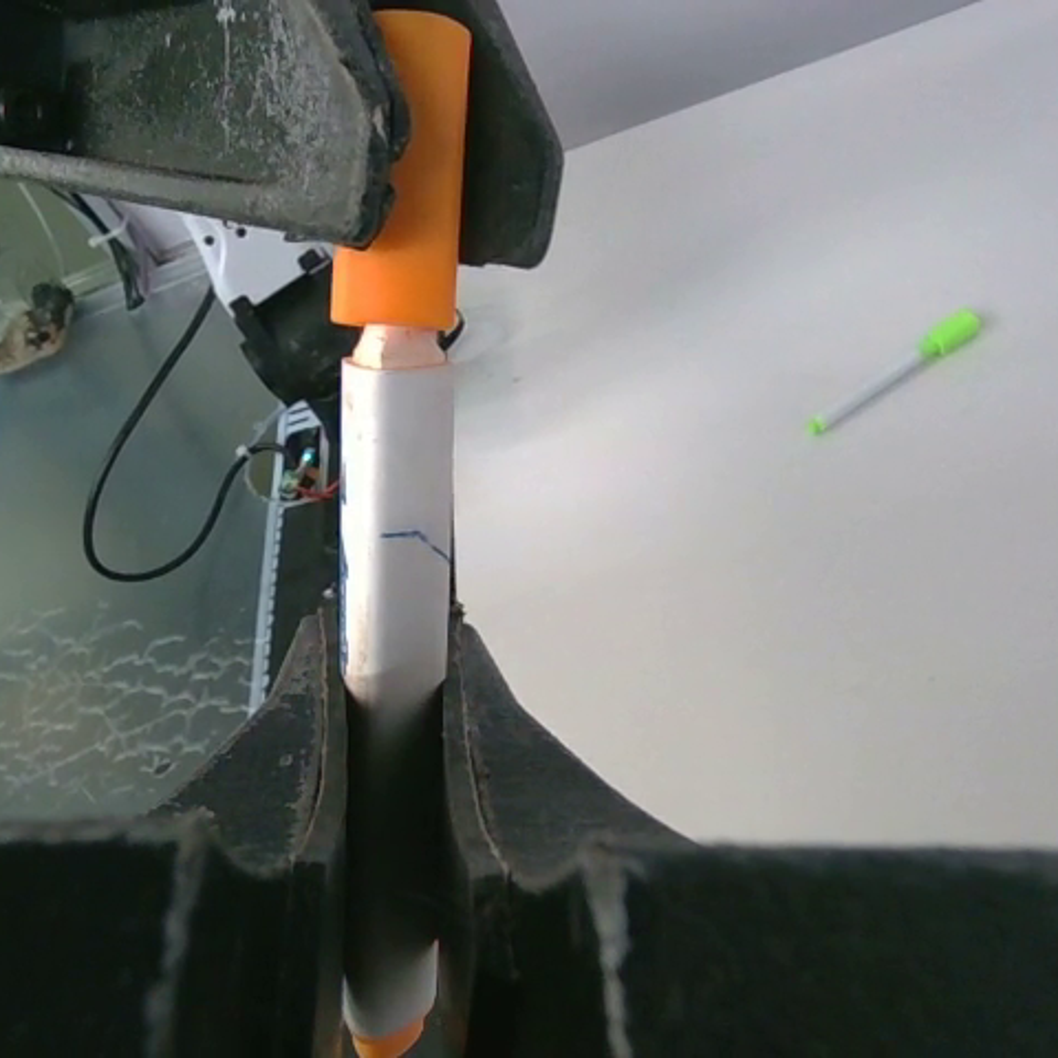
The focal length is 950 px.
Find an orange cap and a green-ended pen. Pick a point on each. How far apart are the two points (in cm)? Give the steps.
Orange cap: at (393, 281), depth ~ 9.7 cm
Green-ended pen: at (957, 329), depth ~ 51.5 cm
Difference across the image ~ 31.2 cm
Depth difference = 51.5 - 9.7 = 41.8 cm
Total distance = sqrt(difference across the image**2 + depth difference**2) = sqrt(31.2**2 + 41.8**2) = 52.2 cm
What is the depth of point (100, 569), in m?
0.699
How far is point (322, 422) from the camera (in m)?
0.651
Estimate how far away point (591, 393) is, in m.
0.608
